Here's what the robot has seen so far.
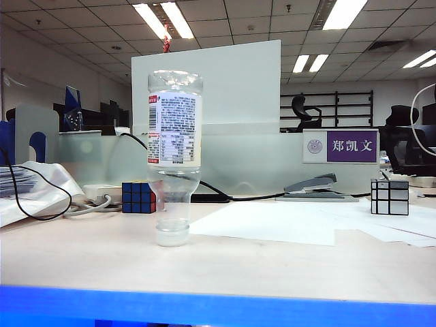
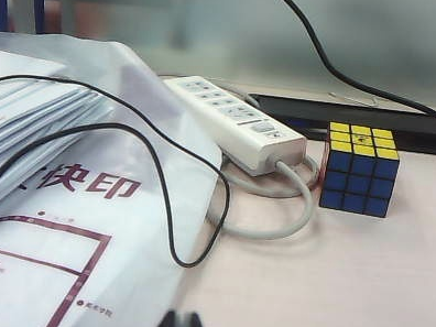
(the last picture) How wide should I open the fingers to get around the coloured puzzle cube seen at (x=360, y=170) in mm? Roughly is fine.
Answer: That'd be about 58 millimetres.
